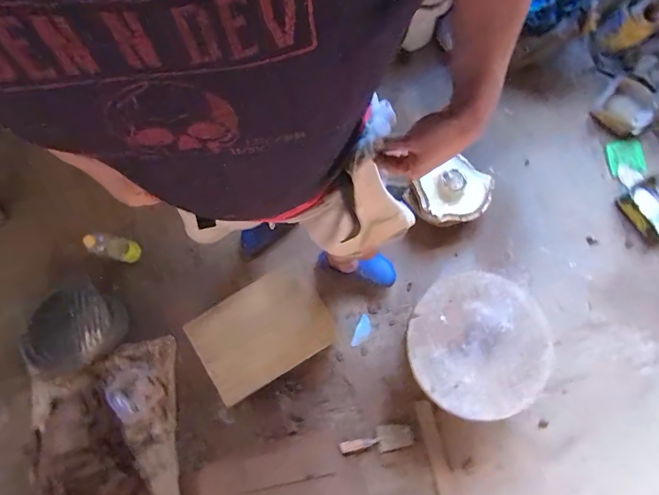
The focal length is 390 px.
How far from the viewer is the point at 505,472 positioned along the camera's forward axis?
4.471ft

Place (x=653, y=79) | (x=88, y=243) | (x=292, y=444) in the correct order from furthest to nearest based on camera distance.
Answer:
(x=653, y=79) → (x=292, y=444) → (x=88, y=243)

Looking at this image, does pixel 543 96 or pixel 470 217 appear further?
pixel 543 96

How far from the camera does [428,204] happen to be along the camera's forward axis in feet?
4.349

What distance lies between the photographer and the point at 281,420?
137.4 centimetres

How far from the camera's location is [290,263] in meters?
1.455

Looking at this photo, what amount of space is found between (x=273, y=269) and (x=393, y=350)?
533mm

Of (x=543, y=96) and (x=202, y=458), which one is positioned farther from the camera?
(x=543, y=96)

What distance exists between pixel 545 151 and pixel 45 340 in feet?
6.344

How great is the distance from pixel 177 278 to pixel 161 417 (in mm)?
493

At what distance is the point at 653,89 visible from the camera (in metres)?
1.501

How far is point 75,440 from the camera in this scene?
1257 millimetres

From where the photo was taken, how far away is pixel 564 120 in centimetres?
155.5

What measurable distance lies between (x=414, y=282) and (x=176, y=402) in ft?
3.128

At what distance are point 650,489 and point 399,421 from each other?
0.880m

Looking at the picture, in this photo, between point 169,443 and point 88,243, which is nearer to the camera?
point 88,243

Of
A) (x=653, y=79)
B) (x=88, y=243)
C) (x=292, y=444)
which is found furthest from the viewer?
(x=653, y=79)

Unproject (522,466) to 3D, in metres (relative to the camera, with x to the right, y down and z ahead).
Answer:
(0.677, 0.768, 1.364)

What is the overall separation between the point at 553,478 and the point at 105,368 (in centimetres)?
161.3

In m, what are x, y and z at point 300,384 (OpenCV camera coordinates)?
(-0.102, 0.486, 1.385)

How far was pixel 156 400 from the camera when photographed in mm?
1389

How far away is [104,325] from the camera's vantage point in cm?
135.7

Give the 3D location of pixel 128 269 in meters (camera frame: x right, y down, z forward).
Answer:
(-0.736, 0.079, 1.437)
